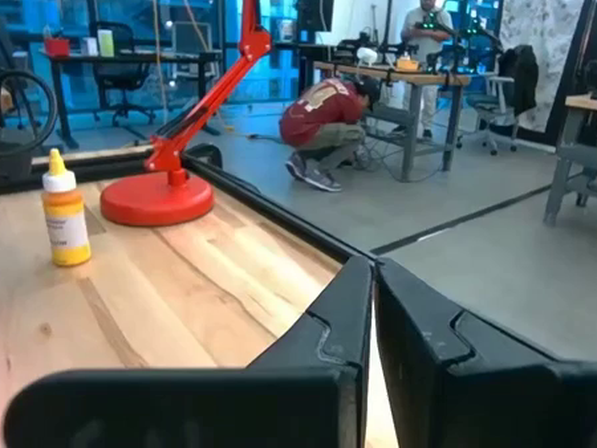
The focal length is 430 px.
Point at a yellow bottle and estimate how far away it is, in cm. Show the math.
Position in the image: (65, 211)
Endpoints: (55, 148), (72, 265)
Span in the image = √((72 − 55)² + (265 − 148)²) = 118 px
True span ≈ 12.0 cm
Distance = focal length × true span ÷ span in the image = 430 × 12.0 ÷ 118 = 43.7 cm
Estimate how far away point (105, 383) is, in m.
0.034
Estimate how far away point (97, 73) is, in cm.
342.5
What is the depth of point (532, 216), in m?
2.668
